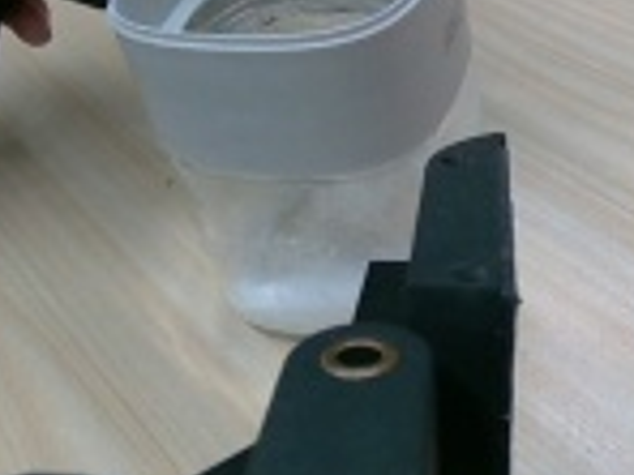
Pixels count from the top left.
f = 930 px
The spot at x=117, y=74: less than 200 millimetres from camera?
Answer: No
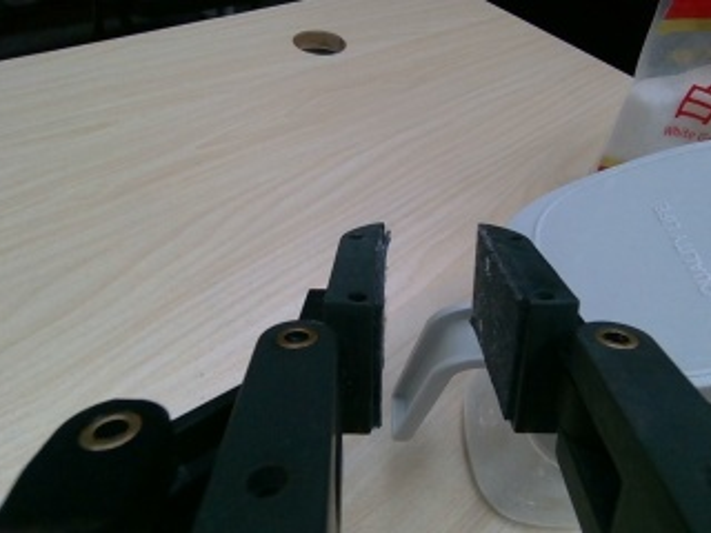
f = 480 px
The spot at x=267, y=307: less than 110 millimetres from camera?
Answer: No
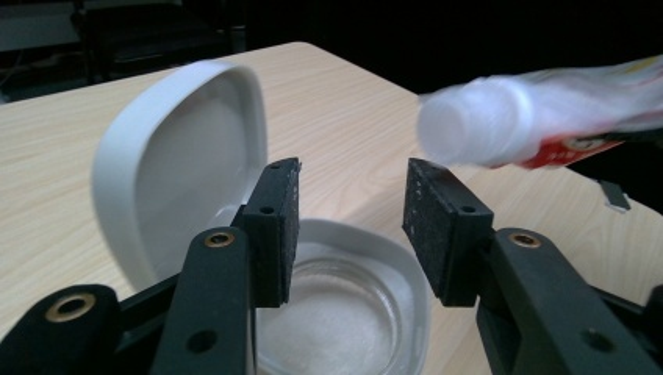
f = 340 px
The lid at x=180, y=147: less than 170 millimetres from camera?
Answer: Yes
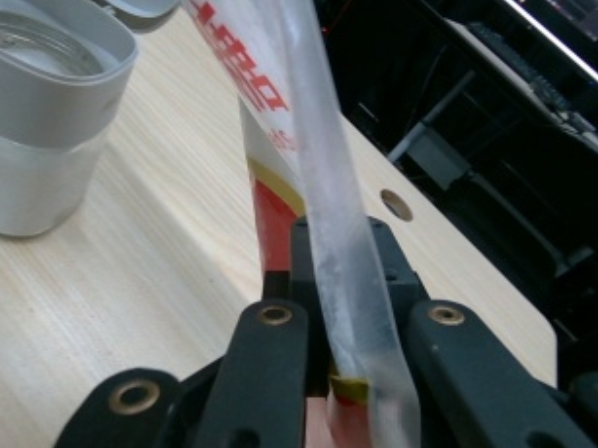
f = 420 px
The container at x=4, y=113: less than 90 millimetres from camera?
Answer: No
